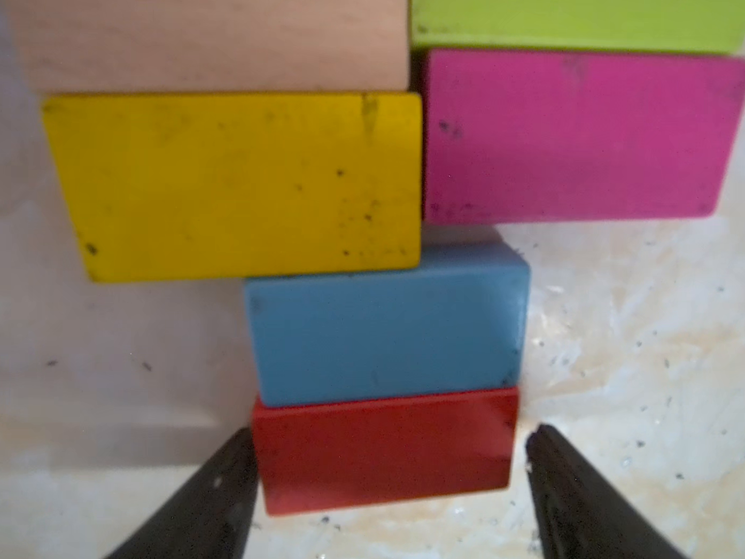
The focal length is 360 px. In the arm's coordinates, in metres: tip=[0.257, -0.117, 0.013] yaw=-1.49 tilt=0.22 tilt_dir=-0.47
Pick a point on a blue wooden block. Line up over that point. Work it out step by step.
Blue wooden block: pixel (386, 334)
Where the gripper would land: (393, 447)
Offset right in the image ≈ -0.002 m
Offset up in the image ≈ 0.036 m
Image right, in the arm's axes = (cos(yaw), sin(yaw)) = (cos(-1.49), sin(-1.49)) = (0.081, -0.997)
Image up, in the arm's axes = (-sin(yaw), cos(yaw)) = (0.997, 0.081)
Move = offset right × image right + offset up × image up = -0.002 × (0.081, -0.997) + 0.036 × (0.997, 0.081) = (0.036, 0.005) m
Goal = tip + move = (0.257, -0.117) + (0.036, 0.005) = (0.293, -0.112) m
Length of the move = √(0.036² + 0.005²) = 0.036 m
Lined up to begin with (within 0.02 m)? 0.036 ≥ 0.02, so no
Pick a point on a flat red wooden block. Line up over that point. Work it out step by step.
Flat red wooden block: pixel (386, 454)
Where the gripper would land: (393, 447)
Offset right in the image ≈ -0.002 m
Offset up in the image ≈ 0.007 m
Image right, in the arm's axes = (cos(yaw), sin(yaw)) = (cos(-1.49), sin(-1.49)) = (0.081, -0.997)
Image up, in the arm's axes = (-sin(yaw), cos(yaw)) = (0.997, 0.081)
Move = offset right × image right + offset up × image up = -0.002 × (0.081, -0.997) + 0.007 × (0.997, 0.081) = (0.007, 0.003) m
Goal = tip + move = (0.257, -0.117) + (0.007, 0.003) = (0.264, -0.114) m
Length of the move = √(0.007² + 0.003²) = 0.008 m
Lined up to begin with (within 0.02 m)? 0.008 < 0.02, so yes
